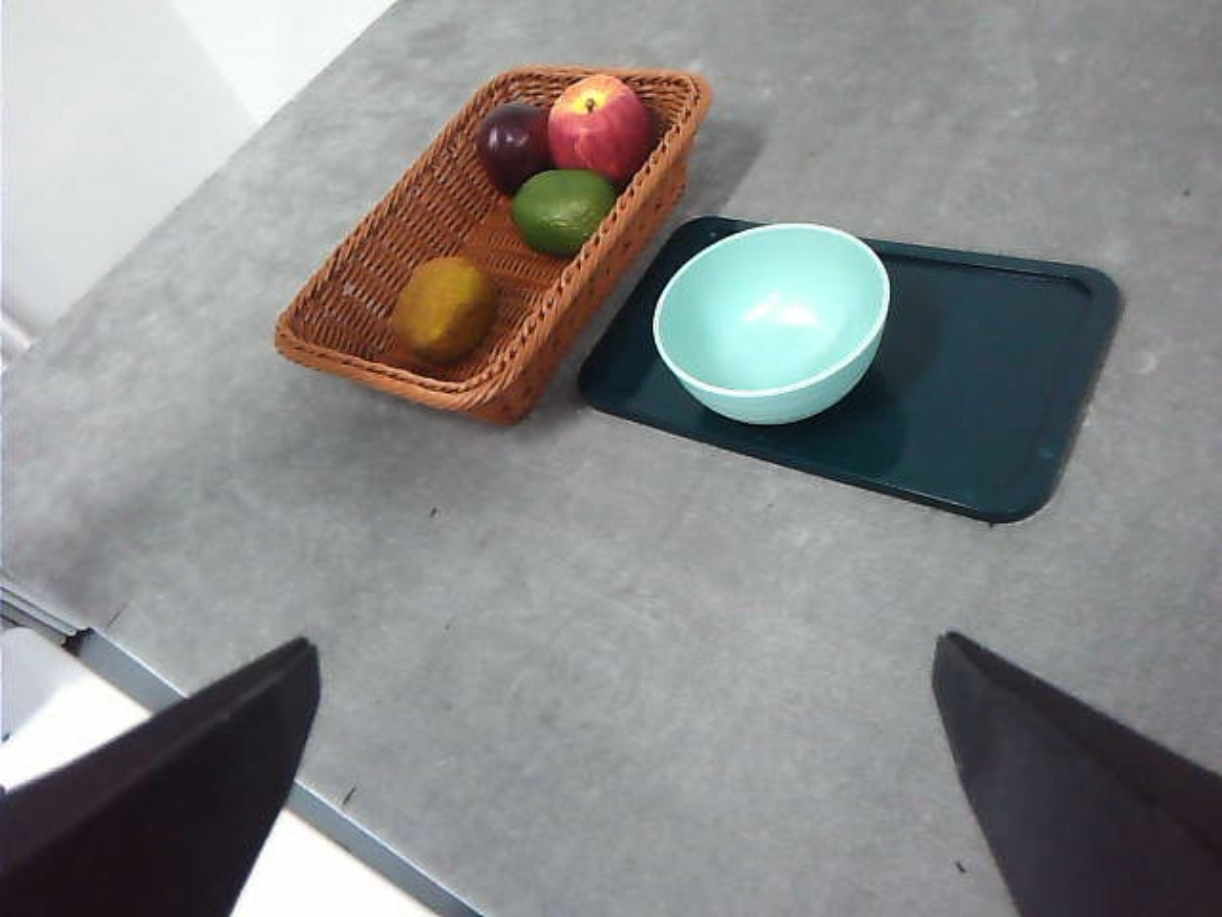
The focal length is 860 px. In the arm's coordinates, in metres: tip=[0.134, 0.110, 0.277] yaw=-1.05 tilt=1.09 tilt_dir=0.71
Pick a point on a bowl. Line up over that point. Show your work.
Bowl: at (772, 319)
Spot straight below the gripper: below the picture
Offset right in the picture ≈ 0.005 m
Offset up in the picture ≈ 0.318 m
Picture right, in the arm's axes = (cos(yaw), sin(yaw)) = (cos(-1.05), sin(-1.05)) = (0.498, -0.867)
Picture up, in the arm's axes = (-sin(yaw), cos(yaw)) = (0.867, 0.498)
Move = offset right × picture right + offset up × picture up = 0.005 × (0.498, -0.867) + 0.318 × (0.867, 0.498) = (0.278, 0.154) m
Goal = tip + move = (0.134, 0.110) + (0.278, 0.154) = (0.412, 0.264) m
Length of the move = √(0.278² + 0.154²) = 0.318 m
Lined up before the move (within 0.02 m)? 0.318 ≥ 0.02, so no
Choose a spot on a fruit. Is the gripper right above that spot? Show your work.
Fruit: at (445, 308)
Spot straight below the gripper: below the picture
Offset right in the picture ≈ -0.187 m
Offset up in the picture ≈ 0.352 m
Picture right, in the arm's axes = (cos(yaw), sin(yaw)) = (cos(-1.05), sin(-1.05)) = (0.498, -0.867)
Picture up, in the arm's axes = (-sin(yaw), cos(yaw)) = (0.867, 0.498)
Move = offset right × picture right + offset up × picture up = -0.187 × (0.498, -0.867) + 0.352 × (0.867, 0.498) = (0.212, 0.337) m
Goal = tip + move = (0.134, 0.110) + (0.212, 0.337) = (0.346, 0.447) m
Length of the move = √(0.212² + 0.337²) = 0.398 m
Lined up (within 0.02 m)? 0.398 ≥ 0.02, so no
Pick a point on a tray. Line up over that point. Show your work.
Tray: at (995, 384)
Spot straight below the gripper: below the picture
Offset right in the picture ≈ 0.108 m
Offset up in the picture ≈ 0.252 m
Picture right, in the arm's axes = (cos(yaw), sin(yaw)) = (cos(-1.05), sin(-1.05)) = (0.498, -0.867)
Picture up, in the arm's axes = (-sin(yaw), cos(yaw)) = (0.867, 0.498)
Move = offset right × picture right + offset up × picture up = 0.108 × (0.498, -0.867) + 0.252 × (0.867, 0.498) = (0.272, 0.032) m
Goal = tip + move = (0.134, 0.110) + (0.272, 0.032) = (0.406, 0.142) m
Length of the move = √(0.272² + 0.032²) = 0.274 m
Lined up before the move (within 0.02 m)? 0.274 ≥ 0.02, so no
